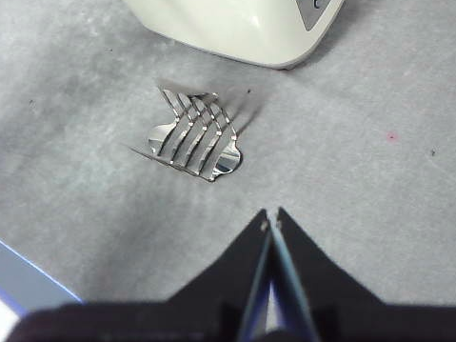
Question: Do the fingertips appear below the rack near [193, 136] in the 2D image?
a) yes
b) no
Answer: a)

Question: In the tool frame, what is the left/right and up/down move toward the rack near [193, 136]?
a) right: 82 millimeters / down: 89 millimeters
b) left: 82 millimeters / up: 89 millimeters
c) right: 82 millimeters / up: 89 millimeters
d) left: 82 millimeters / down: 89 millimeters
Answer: d)

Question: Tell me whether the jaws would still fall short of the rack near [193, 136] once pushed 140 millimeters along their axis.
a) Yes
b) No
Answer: a)

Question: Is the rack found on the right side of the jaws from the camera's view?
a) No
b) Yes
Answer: a)

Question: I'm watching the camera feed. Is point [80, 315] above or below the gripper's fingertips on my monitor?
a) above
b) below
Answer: b)

